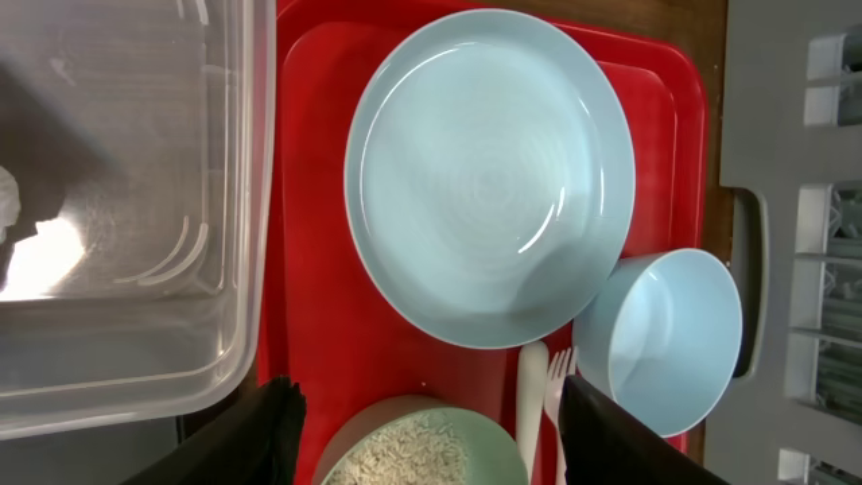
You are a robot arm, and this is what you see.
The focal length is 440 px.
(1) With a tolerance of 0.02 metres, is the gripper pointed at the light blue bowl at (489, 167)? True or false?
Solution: False.
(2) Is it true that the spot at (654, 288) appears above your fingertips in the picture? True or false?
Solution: True.
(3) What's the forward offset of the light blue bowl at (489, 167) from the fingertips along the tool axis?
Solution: About 18 centimetres along the axis.
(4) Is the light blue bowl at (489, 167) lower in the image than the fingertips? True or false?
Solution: False.
